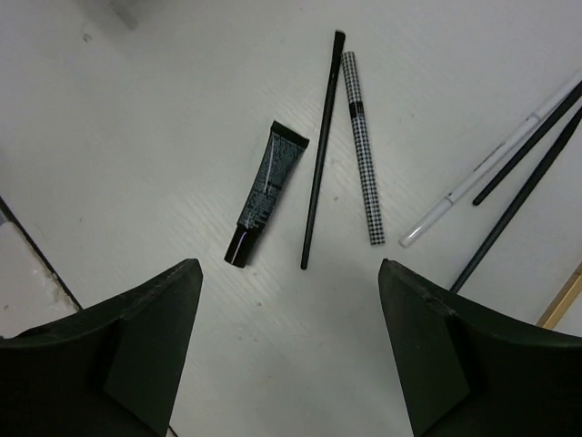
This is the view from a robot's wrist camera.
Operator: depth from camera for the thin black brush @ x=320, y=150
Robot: 0.239 meters.
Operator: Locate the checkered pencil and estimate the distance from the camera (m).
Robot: x=364, y=147, 0.230 meters
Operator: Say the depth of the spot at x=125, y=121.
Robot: 0.266 meters.
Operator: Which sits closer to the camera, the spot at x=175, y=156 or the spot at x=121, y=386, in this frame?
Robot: The spot at x=121, y=386.
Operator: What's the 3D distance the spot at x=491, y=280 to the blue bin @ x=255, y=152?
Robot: Not found.
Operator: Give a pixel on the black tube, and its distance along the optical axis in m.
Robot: x=265, y=190, 0.232 meters
